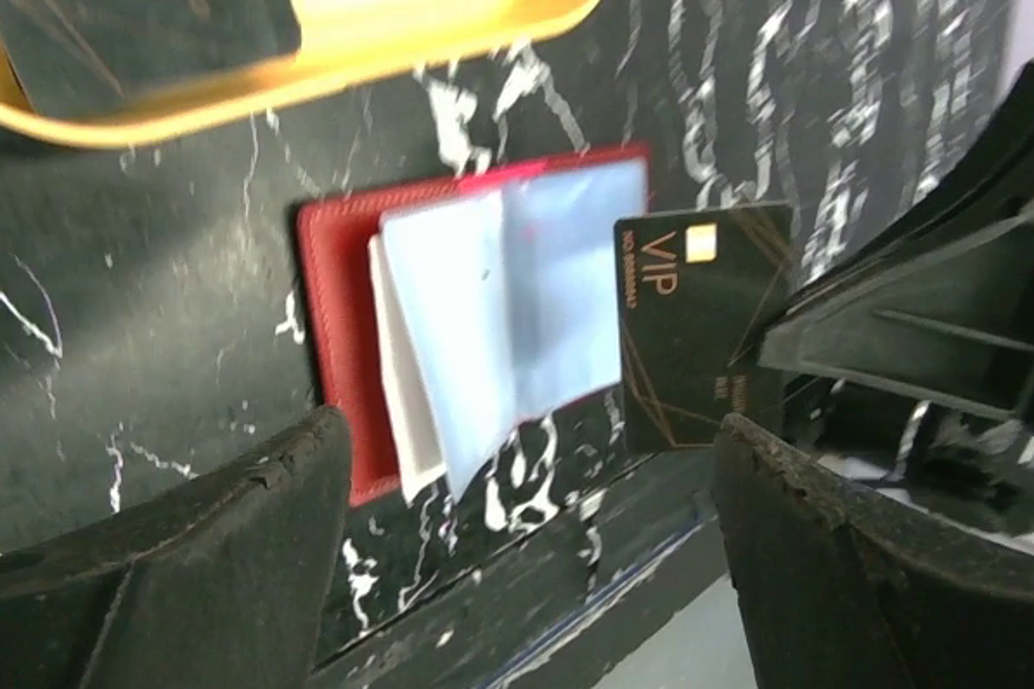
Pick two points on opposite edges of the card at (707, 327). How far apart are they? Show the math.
Actual size ~ 4.6 cm
Endpoints: (621, 331), (768, 325)
Apparent size = sqrt((768 - 621)**2 + (331 - 325)**2) = 147 px
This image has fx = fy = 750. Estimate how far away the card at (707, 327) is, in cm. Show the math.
Depth = focal length * actual size / apparent size = 750 * 4.6 / 147 = 23.5 cm
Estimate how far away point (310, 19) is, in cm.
20.7
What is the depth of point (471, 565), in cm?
31.6
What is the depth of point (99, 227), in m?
0.189
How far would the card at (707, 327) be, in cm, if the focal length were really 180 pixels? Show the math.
Depth = focal length * actual size / apparent size = 180 * 4.6 / 147 = 5.6 cm
